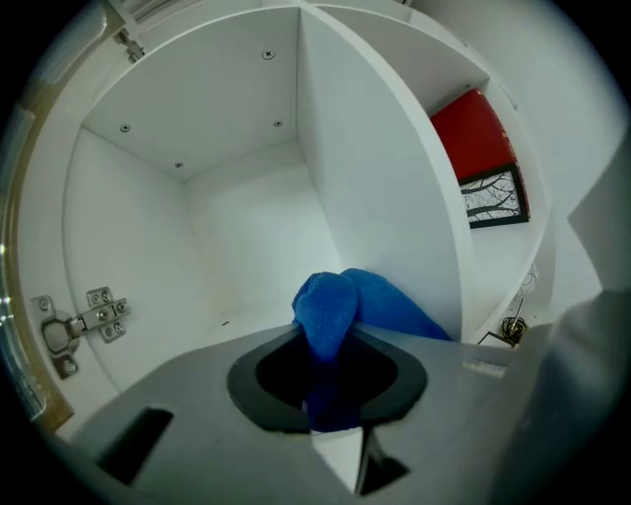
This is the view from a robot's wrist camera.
**Question:** Find the depth of point (319, 296). (in inches) No need to be exact.
**Answer:** 4 inches

**Question:** How far away does the blue cloth at pixel (339, 302) sit from the point where this was shot? (in inches) No need to be exact.
**Answer:** 4 inches

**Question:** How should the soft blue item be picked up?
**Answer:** Pinch a fold and lift gently

**Question:** Does the camera see point (331, 327) from a shorter distance than the shelf at pixel (237, 310)?
**Answer:** yes

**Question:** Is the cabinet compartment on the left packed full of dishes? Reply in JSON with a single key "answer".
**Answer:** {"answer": "no"}

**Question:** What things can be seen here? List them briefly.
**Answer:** White cabinet, metal hinge, blue soft item, red object, black-framed tree picture, gripper

